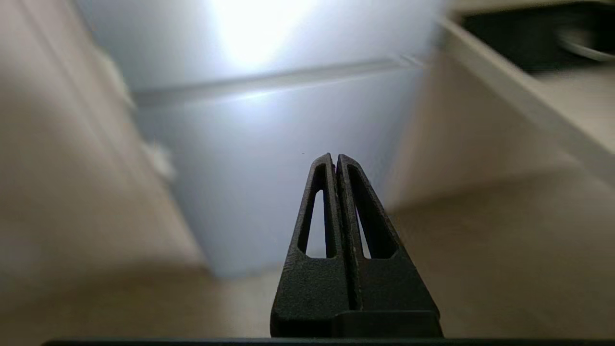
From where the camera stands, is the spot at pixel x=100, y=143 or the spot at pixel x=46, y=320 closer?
The spot at pixel x=100, y=143.

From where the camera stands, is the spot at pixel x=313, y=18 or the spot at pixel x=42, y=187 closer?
The spot at pixel x=313, y=18.

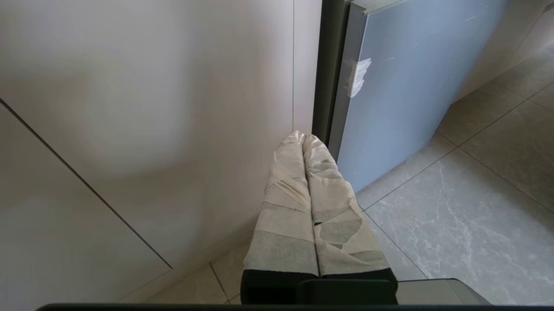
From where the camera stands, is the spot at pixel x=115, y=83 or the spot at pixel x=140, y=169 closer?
The spot at pixel x=115, y=83.

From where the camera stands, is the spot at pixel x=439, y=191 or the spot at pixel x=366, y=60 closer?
The spot at pixel x=366, y=60.

